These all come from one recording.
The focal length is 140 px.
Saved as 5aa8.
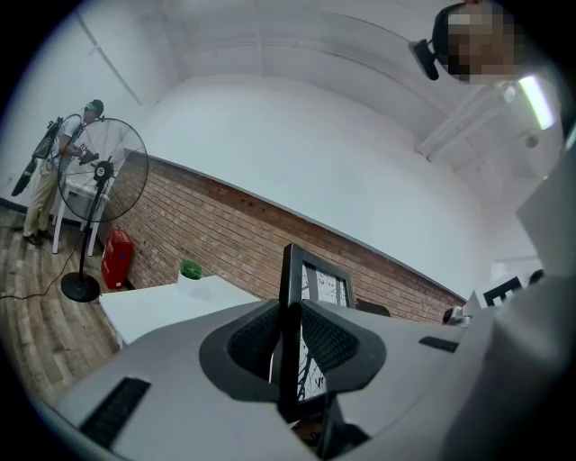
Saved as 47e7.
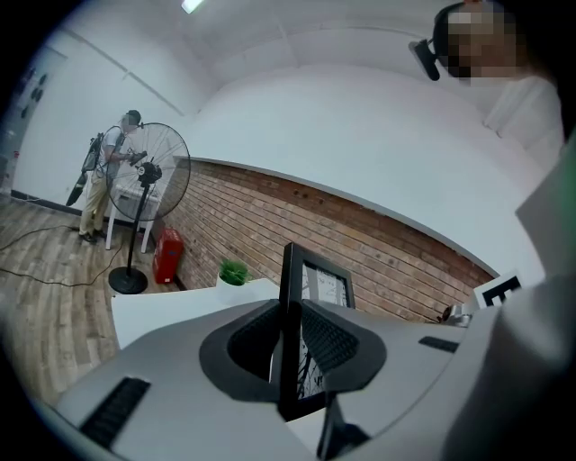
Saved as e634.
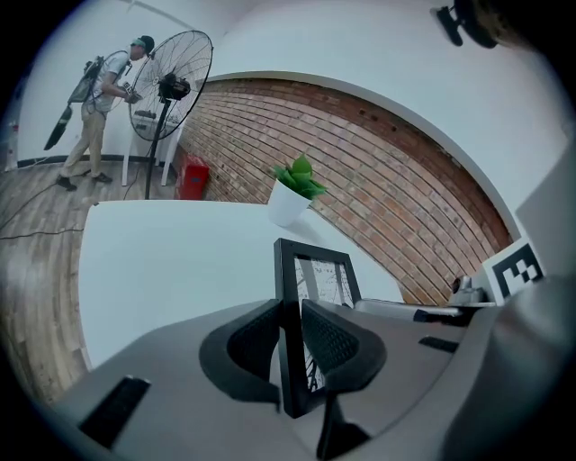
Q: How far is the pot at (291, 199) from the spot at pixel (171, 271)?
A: 25.5 cm.
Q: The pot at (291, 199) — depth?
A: 30.2 cm.
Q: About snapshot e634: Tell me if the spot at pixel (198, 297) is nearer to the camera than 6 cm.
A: No.
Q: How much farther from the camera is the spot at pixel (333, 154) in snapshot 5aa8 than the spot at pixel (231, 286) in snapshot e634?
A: 81.8 cm.
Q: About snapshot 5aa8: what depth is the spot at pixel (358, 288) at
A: 97.3 cm.
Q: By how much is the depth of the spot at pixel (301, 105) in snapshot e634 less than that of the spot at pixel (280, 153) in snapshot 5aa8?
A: 29.8 cm.
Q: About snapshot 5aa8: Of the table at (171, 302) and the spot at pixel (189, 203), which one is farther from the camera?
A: The spot at pixel (189, 203).
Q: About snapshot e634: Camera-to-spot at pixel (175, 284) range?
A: 11.2 cm.
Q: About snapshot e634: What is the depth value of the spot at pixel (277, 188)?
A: 30.7 cm.
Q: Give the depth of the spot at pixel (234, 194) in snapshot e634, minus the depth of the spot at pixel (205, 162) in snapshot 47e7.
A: -39.7 cm.
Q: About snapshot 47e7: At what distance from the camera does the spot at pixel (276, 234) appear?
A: 92.1 cm.
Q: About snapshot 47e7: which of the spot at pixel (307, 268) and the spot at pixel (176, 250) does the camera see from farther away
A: The spot at pixel (176, 250).
